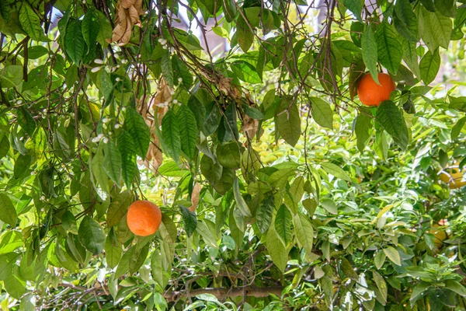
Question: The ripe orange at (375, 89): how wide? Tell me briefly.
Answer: My estimate is 8 cm.

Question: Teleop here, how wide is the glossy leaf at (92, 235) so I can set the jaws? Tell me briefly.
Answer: Roughly 5 cm.

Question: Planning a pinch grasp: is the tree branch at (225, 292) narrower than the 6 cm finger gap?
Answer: yes

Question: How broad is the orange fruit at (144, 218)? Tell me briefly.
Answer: Roughly 7 cm.

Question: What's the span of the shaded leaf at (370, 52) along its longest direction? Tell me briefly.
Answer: Roughly 10 cm at its longest.

